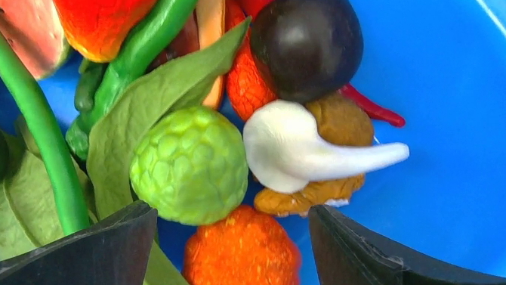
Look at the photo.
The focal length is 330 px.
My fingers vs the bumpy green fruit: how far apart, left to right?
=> 24 millimeters to the left
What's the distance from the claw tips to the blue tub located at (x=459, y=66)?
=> 132 millimeters
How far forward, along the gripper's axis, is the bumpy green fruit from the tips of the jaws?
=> 33 millimeters
